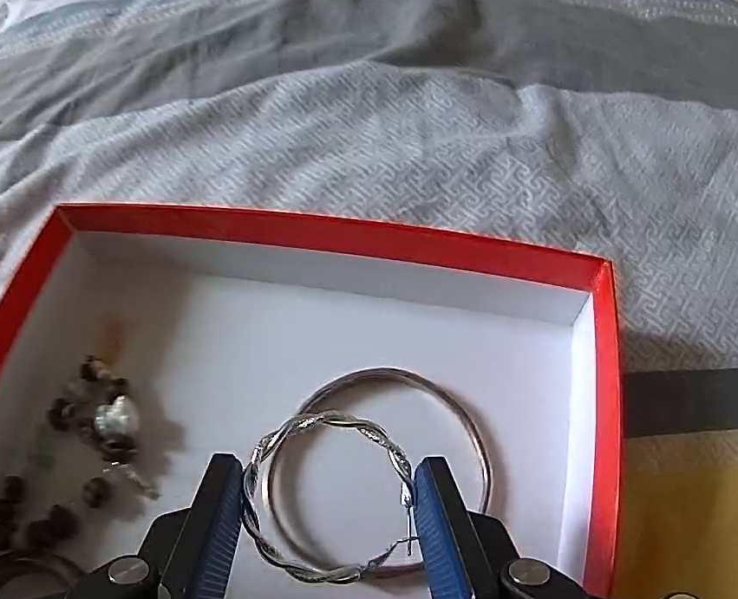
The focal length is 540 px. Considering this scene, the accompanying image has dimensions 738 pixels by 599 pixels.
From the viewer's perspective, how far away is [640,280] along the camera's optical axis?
195 mm

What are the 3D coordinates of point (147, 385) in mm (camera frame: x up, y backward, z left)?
(-31, -180, 80)

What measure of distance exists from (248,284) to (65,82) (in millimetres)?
269

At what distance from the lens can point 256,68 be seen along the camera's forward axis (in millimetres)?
300

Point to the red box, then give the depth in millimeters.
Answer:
(603, 400), 140 millimeters

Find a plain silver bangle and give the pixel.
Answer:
(468,426)

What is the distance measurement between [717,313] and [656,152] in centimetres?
10.0

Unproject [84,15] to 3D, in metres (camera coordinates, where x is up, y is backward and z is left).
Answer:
(0.290, -0.424, 0.275)

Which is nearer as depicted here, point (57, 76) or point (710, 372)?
point (710, 372)

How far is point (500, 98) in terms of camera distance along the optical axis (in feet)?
0.868

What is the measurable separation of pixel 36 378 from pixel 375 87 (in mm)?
211

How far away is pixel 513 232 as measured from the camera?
0.209 m

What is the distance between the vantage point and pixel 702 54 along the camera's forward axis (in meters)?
0.321

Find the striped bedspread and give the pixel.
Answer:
(404, 106)

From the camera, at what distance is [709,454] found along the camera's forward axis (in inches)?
5.99

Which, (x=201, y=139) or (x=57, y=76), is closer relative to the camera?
(x=201, y=139)

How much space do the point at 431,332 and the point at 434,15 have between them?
0.254m

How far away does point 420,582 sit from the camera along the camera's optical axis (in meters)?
0.141

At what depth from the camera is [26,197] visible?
249mm

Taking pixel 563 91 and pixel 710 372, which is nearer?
pixel 710 372

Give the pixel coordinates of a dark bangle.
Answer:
(29,570)

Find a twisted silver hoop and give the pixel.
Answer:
(329, 505)
